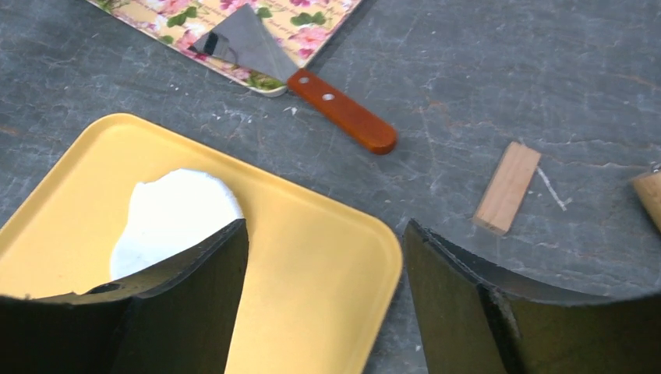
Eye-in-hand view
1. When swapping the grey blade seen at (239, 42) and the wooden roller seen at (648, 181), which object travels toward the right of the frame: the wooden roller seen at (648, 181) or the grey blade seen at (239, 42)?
The grey blade
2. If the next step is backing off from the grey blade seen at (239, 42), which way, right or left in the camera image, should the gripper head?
Right
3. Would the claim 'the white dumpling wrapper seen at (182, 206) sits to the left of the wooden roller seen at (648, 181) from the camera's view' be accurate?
Yes
